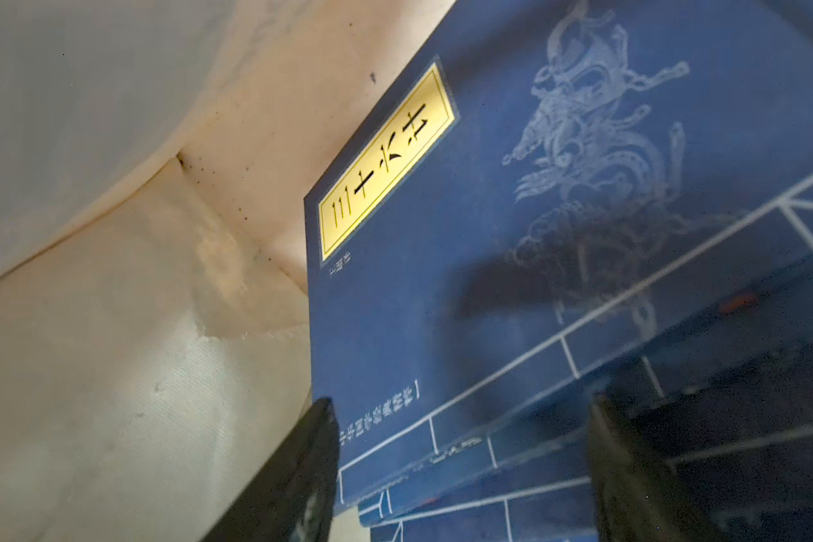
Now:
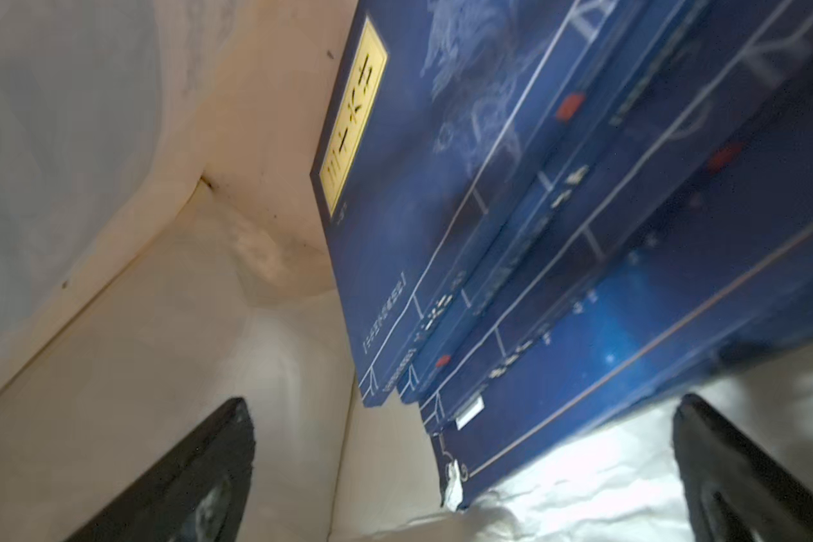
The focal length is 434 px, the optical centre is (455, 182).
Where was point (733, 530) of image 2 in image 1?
on the gripper
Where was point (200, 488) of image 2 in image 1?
on the gripper
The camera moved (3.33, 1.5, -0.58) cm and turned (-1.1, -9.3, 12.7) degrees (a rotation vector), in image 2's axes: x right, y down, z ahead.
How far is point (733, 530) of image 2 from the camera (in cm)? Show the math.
Match in image 1: it moves with the camera, so can't triangulate
Depth ≈ 8.0 cm
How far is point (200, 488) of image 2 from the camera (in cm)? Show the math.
Match in image 1: it moves with the camera, so can't triangulate
Depth ≈ 7.8 cm
